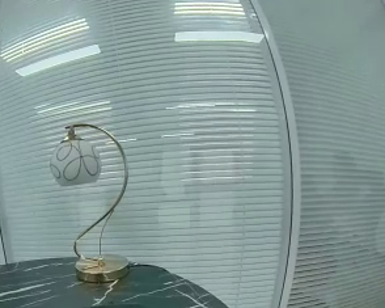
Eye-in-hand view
Prompt: ok so point 159,219 and point 236,113, which one is further away from the camera in this shot
Response: Point 236,113.

Prompt: What is the true 3D distance from point 35,75 to point 159,219 in m?
Response: About 0.710 metres apart.

Prompt: camera to point 172,156 distance pls
I need it in m.
Response: Maybe 0.643 metres.

Prompt: How long would a straight line from point 204,226 to point 84,134 be in m?
Response: Around 0.498 metres.

